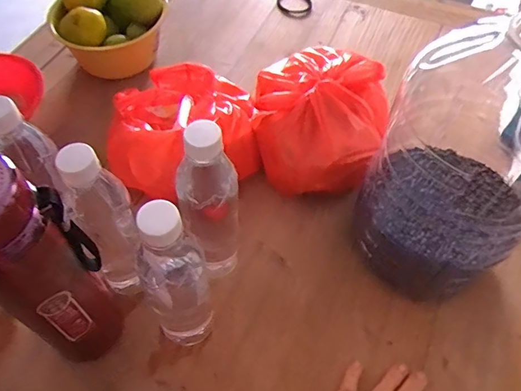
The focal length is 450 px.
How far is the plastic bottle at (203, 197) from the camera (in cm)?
46.8
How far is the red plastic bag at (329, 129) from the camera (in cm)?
61.3
